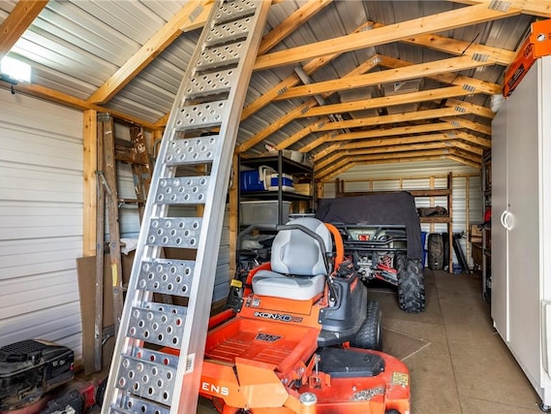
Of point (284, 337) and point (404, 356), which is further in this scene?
point (404, 356)

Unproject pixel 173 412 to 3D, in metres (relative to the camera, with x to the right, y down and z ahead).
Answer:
(-0.41, 0.83, 1.19)

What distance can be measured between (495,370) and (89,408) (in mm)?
3348

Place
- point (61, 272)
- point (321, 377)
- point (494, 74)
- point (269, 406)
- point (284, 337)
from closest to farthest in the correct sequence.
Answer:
point (269, 406), point (321, 377), point (284, 337), point (61, 272), point (494, 74)

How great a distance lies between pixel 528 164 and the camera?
2.23 metres

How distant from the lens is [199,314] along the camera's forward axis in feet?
4.40

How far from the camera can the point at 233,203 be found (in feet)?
16.2

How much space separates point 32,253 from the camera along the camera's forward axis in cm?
252

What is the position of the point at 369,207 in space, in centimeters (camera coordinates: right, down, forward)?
(155, 0, 473)

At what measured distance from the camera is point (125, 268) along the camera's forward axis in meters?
3.14

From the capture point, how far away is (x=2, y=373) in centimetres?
178

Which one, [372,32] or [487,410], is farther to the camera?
[372,32]

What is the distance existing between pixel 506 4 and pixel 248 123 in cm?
333

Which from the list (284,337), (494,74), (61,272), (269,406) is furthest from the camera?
(494,74)

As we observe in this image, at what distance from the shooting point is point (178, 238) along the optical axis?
150 cm

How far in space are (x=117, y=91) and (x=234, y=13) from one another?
4.78 ft

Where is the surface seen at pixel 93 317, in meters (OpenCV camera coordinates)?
(-1.73, 1.05, 2.84)

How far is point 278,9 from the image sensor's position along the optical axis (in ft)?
8.79

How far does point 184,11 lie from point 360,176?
7171mm

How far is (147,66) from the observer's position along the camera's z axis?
290cm

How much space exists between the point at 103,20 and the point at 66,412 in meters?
2.73

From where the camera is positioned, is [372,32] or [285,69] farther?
[285,69]

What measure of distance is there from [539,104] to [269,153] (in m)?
3.48
